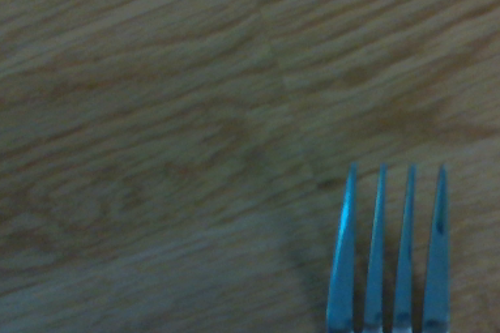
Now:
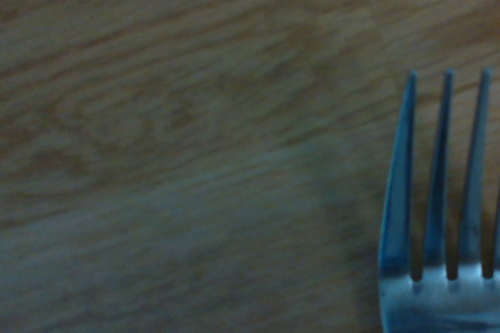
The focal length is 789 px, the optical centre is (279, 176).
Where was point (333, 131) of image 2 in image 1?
[260, 210]
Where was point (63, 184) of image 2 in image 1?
[33, 260]
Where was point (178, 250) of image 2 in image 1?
[130, 314]
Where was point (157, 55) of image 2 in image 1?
[112, 148]
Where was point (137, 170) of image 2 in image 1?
[96, 246]
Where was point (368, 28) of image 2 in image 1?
[289, 122]
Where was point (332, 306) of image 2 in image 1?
out of view
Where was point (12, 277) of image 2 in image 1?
out of view
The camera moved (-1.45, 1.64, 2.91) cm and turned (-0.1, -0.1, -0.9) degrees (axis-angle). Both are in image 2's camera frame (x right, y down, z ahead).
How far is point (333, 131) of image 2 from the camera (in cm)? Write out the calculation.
Match in image 1: (260, 210)
Lens distortion: small
Without the rotation = (260, 210) rotated by (0.1, 0.1, 0.9) degrees = (261, 208)
Parallax in y = 208 - 131 = 77 px
Pixels from centre = 208 - 176 = 32 px
Depth = (focal length * move down - pixels from centre * move ahead) / parallax = (789 * 1.64 - 32 * 2.91) / 77 = (1293.96 - 93.12) / 77 = 1200.84 / 77 = 15.6 cm
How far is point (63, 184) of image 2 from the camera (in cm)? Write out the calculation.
Match in image 1: (33, 260)
Lens distortion: small
Without the rotation = (33, 260) rotated by (0.1, 0.1, 0.9) degrees = (33, 255)
Parallax in y = 255 - 184 = 71 px
Pixels from centre = 255 - 176 = 79 px
Depth = (focal length * move down - pixels from centre * move ahead) / parallax = (789 * 1.64 - 79 * 2.91) / 71 = (1293.96 - 229.89) / 71 = 1064.07 / 71 = 15.0 cm
